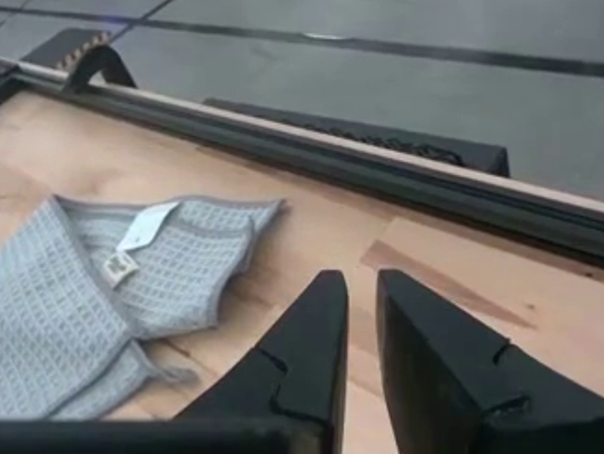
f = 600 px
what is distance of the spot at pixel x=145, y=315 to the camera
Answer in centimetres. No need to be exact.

Close to 35 cm.

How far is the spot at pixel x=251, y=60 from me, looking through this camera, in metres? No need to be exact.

That's 2.60 m.

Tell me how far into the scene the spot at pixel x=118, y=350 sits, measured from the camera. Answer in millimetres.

I'd say 347 mm.

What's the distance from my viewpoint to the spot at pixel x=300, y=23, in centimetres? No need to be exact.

Estimated at 270 cm.

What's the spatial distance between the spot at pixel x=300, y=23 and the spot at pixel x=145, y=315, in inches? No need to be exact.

Around 100 in, point to point.

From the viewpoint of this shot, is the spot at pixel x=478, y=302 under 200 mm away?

no

